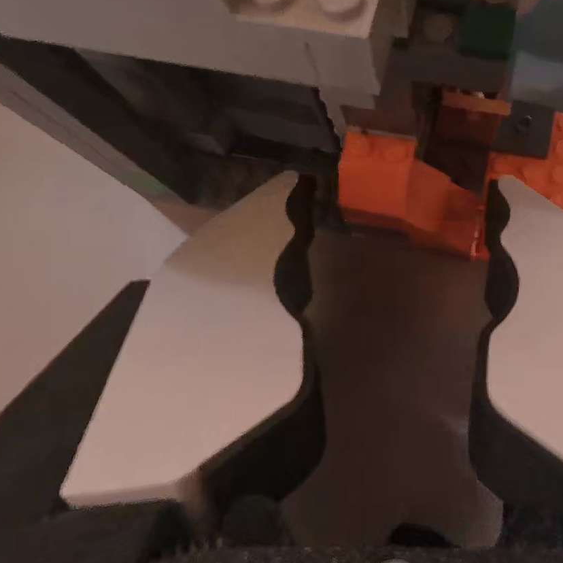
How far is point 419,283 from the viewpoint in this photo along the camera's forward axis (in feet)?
0.476

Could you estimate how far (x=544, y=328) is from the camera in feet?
0.255

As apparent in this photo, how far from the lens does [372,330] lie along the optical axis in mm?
147

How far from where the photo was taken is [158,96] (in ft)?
0.409

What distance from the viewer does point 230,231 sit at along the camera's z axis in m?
0.107

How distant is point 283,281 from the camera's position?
98 mm

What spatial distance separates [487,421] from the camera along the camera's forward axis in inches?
2.74
